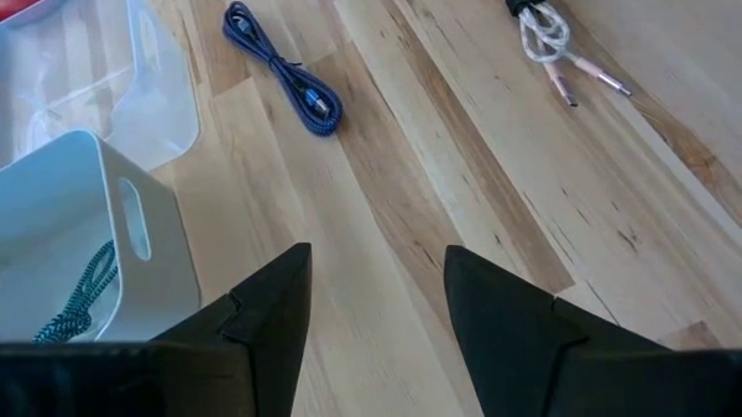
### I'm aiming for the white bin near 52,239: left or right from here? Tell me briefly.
It's left for the white bin near 52,239.

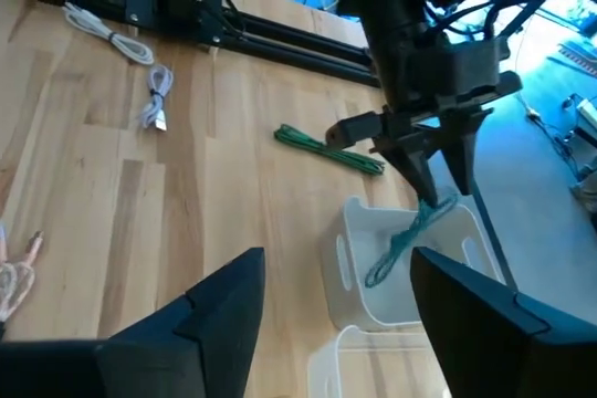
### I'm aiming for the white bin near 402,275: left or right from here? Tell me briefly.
It's right for the white bin near 402,275.

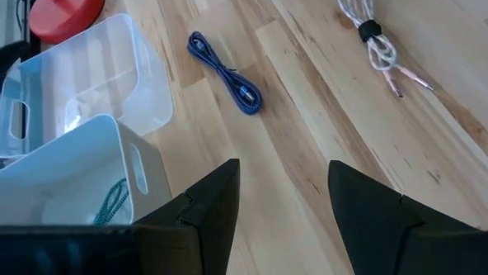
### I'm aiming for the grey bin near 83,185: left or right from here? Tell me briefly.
It's left for the grey bin near 83,185.

